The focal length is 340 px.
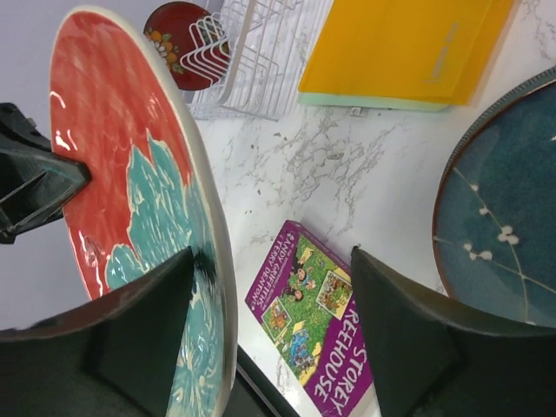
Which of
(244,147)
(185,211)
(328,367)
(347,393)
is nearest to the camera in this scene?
(185,211)

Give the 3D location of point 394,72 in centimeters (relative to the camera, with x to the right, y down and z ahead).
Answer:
(12.4, -14.3, 35.4)

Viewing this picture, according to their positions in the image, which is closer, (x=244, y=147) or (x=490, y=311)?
(x=490, y=311)

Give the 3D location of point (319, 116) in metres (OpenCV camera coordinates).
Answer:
(0.058, -0.124, 0.457)

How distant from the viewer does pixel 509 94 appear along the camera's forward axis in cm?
26.9

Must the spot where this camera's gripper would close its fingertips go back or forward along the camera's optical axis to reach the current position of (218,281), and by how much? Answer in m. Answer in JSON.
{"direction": "back", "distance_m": 0.028}

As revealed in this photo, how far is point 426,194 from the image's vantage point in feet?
1.075

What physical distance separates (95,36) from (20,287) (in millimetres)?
775

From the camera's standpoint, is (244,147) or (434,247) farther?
(244,147)

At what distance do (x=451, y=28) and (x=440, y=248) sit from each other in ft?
0.676

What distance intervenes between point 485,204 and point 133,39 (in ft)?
0.874

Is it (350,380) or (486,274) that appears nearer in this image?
(486,274)

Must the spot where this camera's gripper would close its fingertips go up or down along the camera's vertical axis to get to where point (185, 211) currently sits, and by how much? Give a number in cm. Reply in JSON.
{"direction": "up", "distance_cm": 2.0}

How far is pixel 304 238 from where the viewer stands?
0.405 metres

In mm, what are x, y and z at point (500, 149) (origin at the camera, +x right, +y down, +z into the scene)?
(174, -46, 261)

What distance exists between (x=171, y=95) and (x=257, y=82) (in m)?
0.499

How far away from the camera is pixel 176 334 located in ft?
0.400

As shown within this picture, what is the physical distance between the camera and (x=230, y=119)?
2.065ft

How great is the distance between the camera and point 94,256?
0.816ft

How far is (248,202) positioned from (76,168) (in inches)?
12.86

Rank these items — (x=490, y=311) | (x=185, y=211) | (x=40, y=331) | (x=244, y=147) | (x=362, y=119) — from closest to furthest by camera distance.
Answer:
(x=40, y=331) → (x=185, y=211) → (x=490, y=311) → (x=362, y=119) → (x=244, y=147)

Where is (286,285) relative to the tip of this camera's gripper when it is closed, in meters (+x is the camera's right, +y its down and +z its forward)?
(0.014, 0.071, 0.262)

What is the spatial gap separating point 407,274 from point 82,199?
28.9cm

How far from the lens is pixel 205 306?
0.464 feet

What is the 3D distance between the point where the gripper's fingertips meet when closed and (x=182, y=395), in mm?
91

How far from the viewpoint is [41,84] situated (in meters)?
0.641

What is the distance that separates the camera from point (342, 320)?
34.4 centimetres
